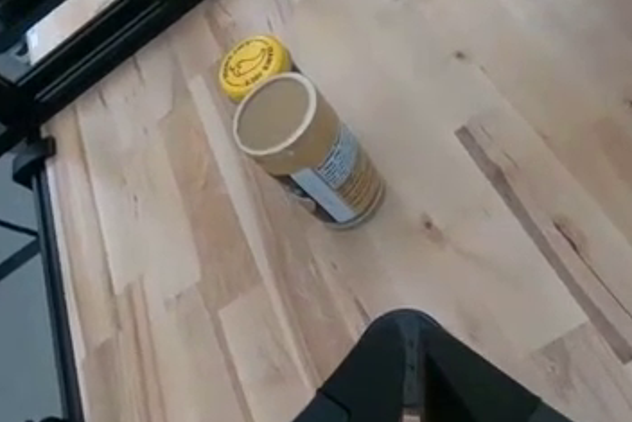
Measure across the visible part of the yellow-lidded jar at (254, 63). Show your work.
Physical size ≈ 4.8 cm
Edges: (219, 83), (283, 47)
Size in pixels = √((283 − 219)² + (83 − 47)²) = 73 px
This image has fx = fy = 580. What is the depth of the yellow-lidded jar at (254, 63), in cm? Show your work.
Distance = focal length × physical size ÷ size in pixels = 580 × 4.8 ÷ 73 = 38.1 cm
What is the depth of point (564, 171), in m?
0.377
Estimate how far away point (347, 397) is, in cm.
7.4
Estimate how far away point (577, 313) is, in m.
0.340
